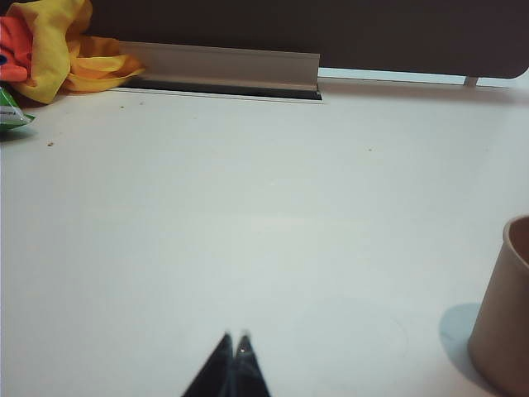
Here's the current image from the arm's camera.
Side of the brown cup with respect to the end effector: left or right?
Right.
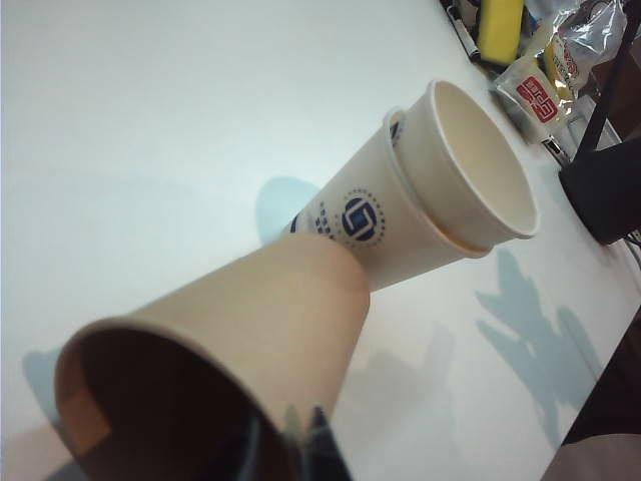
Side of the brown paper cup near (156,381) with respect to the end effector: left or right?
Left.
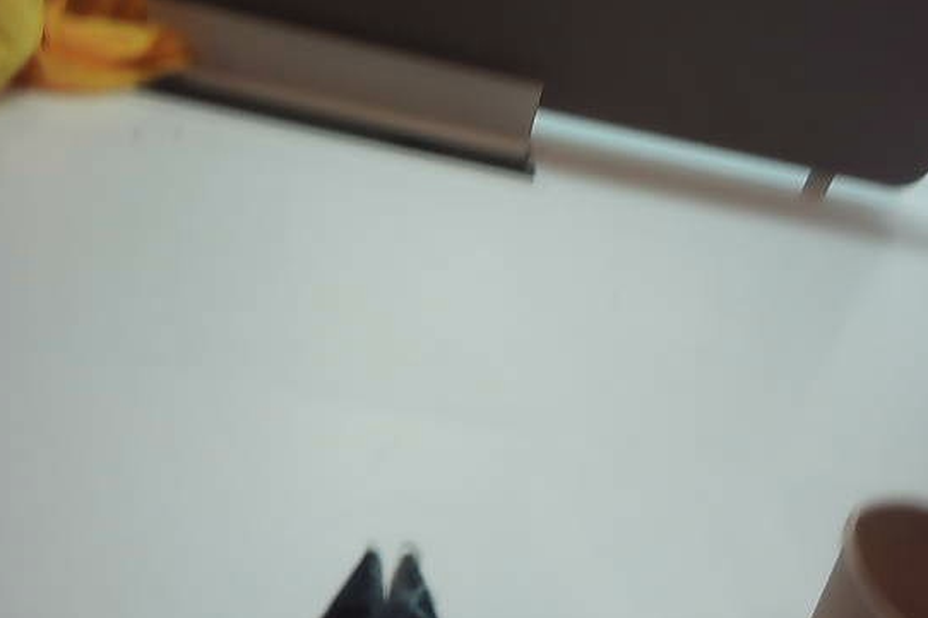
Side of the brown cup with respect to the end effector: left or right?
Right.
